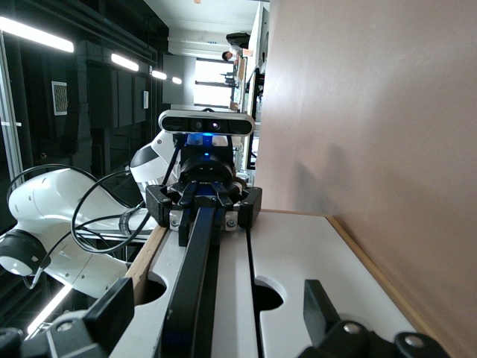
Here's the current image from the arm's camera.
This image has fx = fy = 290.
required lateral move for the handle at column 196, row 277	Left.
